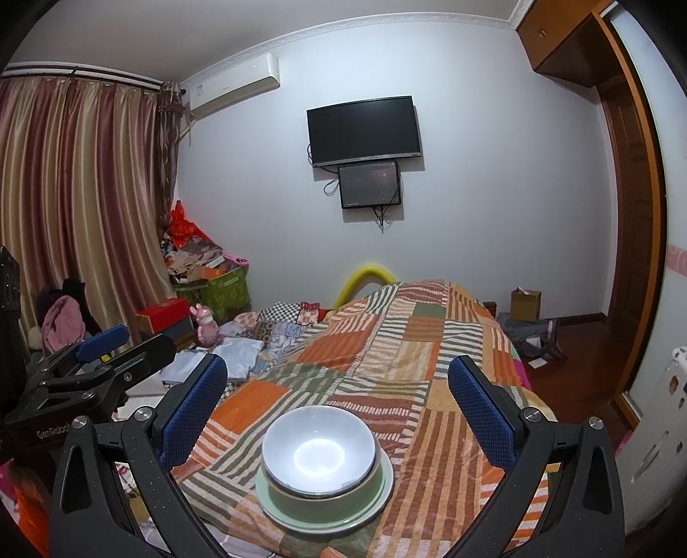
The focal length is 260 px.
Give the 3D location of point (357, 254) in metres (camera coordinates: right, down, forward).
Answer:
(0.153, -0.215, 1.843)

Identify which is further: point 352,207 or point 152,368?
point 352,207

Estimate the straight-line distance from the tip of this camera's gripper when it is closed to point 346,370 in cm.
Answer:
55.7

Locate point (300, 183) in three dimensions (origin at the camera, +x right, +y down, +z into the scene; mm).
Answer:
(-251, -729, 1792)

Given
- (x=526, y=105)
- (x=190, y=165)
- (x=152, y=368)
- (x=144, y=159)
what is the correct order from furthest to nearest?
(x=190, y=165) > (x=144, y=159) > (x=526, y=105) > (x=152, y=368)

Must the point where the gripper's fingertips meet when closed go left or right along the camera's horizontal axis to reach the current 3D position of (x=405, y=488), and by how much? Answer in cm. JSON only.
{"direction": "right", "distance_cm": 9.3}

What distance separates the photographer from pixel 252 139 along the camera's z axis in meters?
1.77

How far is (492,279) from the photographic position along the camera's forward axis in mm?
1643

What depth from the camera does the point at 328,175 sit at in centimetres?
172.9

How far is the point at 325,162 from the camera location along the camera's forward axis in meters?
1.64

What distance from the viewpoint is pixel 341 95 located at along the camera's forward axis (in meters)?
1.52

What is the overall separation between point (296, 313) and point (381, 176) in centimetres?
99.8

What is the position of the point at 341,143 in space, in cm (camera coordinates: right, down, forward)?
(4.3, -93.2, 157.0)

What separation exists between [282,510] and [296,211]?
5.991ft

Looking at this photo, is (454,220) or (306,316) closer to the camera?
(306,316)

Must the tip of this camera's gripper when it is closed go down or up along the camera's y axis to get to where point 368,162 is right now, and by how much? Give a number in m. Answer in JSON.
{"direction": "up", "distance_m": 0.835}

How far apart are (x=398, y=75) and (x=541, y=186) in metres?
1.26

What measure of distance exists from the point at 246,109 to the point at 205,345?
179.5cm

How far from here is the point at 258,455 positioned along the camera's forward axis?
1.230ft

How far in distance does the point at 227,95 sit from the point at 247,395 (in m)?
2.19

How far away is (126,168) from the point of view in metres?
1.39

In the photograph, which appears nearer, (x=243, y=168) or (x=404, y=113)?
(x=404, y=113)

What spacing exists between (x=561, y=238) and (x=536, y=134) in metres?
0.78

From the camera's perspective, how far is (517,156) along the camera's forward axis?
1.34 metres

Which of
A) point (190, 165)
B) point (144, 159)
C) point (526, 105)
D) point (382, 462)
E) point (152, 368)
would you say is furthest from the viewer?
point (190, 165)

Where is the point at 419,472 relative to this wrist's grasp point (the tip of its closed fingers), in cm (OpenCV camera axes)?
(11.9, 23.2, 16.9)

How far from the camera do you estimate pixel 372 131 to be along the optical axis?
1.50 metres
